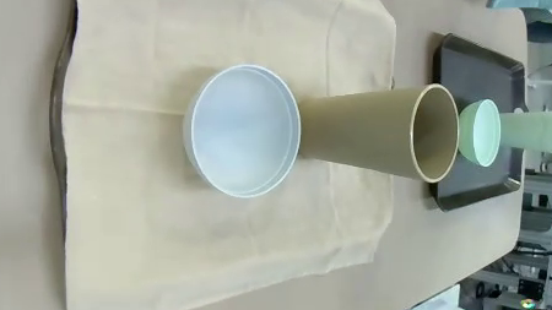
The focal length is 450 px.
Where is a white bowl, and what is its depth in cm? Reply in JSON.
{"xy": [242, 132], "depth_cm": 42.3}
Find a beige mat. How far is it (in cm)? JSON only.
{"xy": [188, 1], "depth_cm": 36.7}
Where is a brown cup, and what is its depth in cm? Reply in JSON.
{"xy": [373, 132], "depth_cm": 38.2}
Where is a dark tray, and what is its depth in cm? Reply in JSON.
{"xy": [59, 102], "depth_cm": 30.1}
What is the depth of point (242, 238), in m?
0.46
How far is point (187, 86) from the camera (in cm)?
38.4
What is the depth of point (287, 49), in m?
0.48
